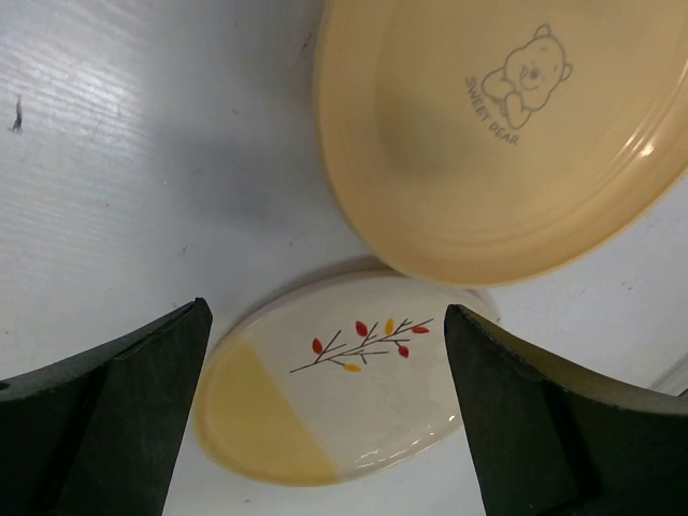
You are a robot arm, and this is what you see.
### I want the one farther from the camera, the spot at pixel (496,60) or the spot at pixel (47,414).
the spot at pixel (496,60)

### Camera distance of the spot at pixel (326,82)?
14.9 cm

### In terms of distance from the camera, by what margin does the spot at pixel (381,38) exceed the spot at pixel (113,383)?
7.3 cm

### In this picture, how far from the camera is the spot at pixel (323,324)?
24.0 cm

